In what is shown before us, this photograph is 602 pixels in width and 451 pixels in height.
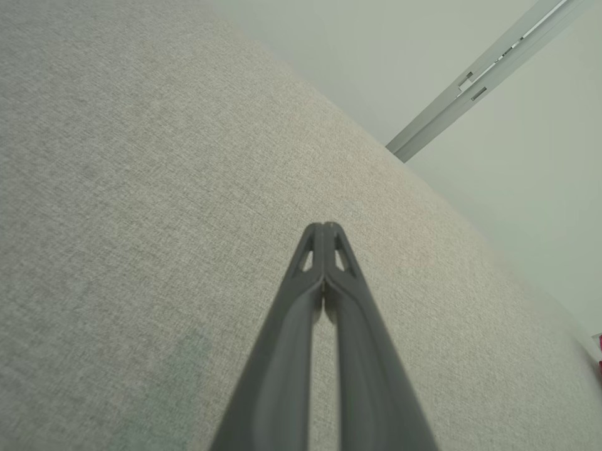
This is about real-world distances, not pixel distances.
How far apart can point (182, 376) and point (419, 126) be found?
708 millimetres

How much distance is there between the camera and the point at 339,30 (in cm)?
60.8

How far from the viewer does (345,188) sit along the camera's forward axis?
0.949 ft

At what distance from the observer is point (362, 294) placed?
0.247 ft

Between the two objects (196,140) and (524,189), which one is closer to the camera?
(196,140)

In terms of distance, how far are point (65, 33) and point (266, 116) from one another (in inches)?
6.15

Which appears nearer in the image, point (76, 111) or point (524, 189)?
point (76, 111)

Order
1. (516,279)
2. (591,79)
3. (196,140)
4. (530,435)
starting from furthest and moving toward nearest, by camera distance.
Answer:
(591,79) > (516,279) > (530,435) > (196,140)

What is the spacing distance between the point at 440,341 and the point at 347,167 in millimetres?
183

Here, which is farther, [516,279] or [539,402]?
[516,279]

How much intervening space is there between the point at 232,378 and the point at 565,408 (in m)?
0.381

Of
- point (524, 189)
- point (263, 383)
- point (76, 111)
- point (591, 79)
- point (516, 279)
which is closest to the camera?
point (263, 383)

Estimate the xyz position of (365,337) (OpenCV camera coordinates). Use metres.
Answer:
(0.014, 0.024, 0.065)

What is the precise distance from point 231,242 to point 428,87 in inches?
24.73

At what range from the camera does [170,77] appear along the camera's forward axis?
23.8 centimetres

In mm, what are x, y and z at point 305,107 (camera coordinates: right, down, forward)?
(5, -135, 341)

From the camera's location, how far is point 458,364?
0.803ft

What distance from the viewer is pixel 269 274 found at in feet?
0.627

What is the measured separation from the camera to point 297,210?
0.768 ft

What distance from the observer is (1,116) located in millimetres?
153

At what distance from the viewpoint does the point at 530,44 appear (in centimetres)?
54.0

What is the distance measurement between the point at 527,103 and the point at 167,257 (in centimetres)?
76.0

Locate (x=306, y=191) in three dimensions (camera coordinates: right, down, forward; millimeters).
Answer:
(5, -29, 252)
